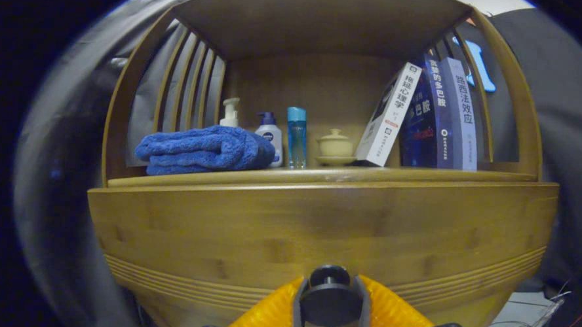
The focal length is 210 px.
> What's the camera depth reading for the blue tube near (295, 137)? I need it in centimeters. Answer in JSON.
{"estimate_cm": 45.6}
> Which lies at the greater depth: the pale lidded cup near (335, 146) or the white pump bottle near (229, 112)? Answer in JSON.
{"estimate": "white pump bottle"}
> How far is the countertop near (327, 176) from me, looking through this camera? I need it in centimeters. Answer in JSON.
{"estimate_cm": 16.9}
